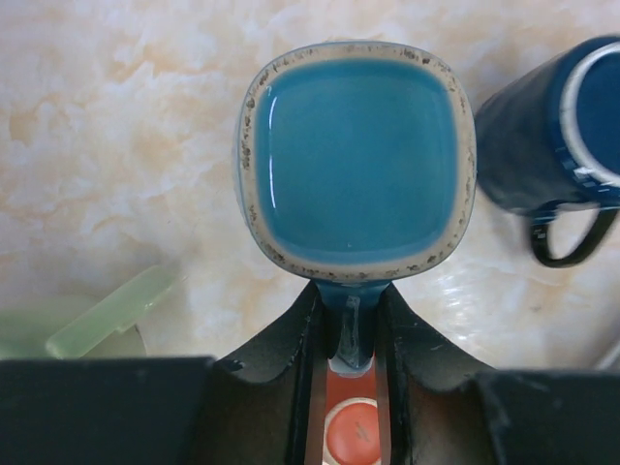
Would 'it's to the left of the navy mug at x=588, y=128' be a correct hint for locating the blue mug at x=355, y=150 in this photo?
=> Yes.
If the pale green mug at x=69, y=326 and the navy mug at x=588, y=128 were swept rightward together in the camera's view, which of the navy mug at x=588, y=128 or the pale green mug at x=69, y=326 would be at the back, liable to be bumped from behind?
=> The pale green mug.
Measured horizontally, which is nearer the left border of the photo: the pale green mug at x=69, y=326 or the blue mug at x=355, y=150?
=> The pale green mug.
